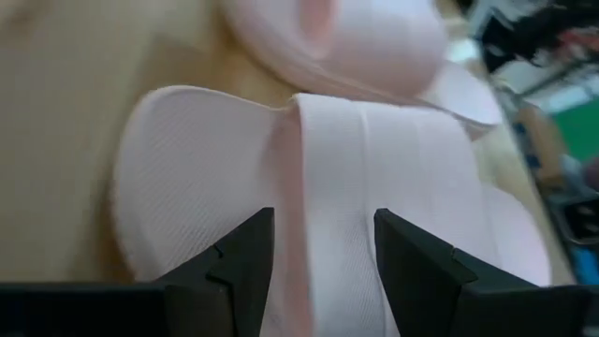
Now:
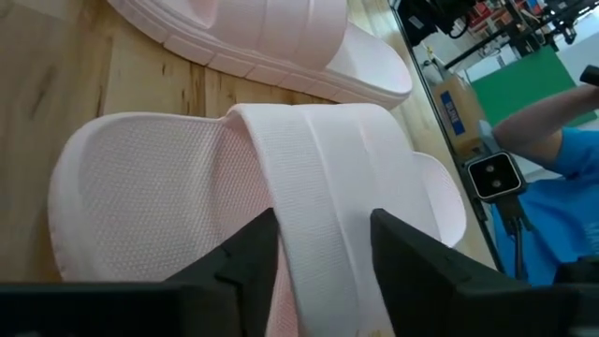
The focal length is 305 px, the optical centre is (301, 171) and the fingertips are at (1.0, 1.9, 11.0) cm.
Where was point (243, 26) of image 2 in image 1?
[348, 59]
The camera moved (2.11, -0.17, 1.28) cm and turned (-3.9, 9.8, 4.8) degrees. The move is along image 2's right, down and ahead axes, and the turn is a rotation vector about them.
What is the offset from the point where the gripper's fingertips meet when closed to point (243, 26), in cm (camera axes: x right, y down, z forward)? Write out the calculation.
Same point in image 1: (348, 59)
Lens distortion: small
Without the rotation = (348, 59) rotated by (3.9, -9.8, -4.8) degrees = (286, 34)
Parallax in x = 286 - 243 = 43 px
Pixels from centre = 286 - 301 = -15 px
Depth = (focal length · move right - pixels from centre · move ahead) / parallax = (305 · 2.11 - (-15) · 1.28) / 43 = (643.55 - (-19.2)) / 43 = 662.75 / 43 = 15.4 cm
Right of the camera = (x - centre x) · depth / focal length = (243 - 301) · 15.4 / 305 = -2.9 cm
Down from the camera = (y - centre y) · depth / focal length = (26 - 171) · 15.4 / 305 = -7.3 cm
Offset = (right, down, depth) - fingertips = (-2.9, -7.3, 15.4) - (1.0, 1.9, 11.0) = (-3.9, -9.2, 4.4) cm
Would the fingertips close on that exact spot? no
